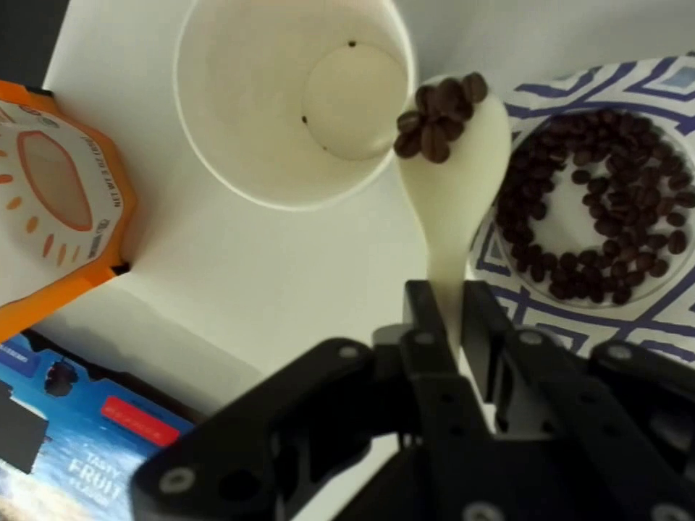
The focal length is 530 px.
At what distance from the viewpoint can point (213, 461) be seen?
0.286ft

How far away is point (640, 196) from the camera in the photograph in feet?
0.866

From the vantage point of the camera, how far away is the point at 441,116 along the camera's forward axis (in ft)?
0.531

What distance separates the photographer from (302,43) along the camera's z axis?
265 mm

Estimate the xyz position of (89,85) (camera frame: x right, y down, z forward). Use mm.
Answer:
(-158, -108, 327)

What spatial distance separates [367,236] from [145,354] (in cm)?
17.7

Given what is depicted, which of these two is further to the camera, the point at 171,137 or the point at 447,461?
the point at 171,137

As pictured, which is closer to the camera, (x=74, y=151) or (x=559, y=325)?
(x=559, y=325)

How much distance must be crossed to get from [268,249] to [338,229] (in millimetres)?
46

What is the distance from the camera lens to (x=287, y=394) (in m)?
0.105

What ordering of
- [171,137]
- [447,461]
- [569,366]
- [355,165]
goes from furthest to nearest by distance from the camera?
[171,137]
[355,165]
[569,366]
[447,461]

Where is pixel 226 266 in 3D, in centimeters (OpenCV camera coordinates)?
(-7.6, 0.4, 33.3)

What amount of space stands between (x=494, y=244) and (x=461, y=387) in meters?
0.190

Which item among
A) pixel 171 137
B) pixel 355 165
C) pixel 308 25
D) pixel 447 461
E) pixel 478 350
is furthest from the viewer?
pixel 171 137

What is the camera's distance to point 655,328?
261 mm

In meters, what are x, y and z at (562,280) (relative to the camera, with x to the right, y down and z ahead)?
(0.114, 0.011, 0.282)

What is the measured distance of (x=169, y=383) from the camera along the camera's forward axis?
363mm

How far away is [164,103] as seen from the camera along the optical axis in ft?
1.042

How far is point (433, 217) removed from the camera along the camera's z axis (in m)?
0.164

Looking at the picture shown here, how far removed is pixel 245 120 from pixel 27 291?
13.6 centimetres

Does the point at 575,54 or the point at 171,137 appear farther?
the point at 171,137

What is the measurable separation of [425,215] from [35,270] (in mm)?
201

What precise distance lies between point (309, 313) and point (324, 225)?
0.186 ft
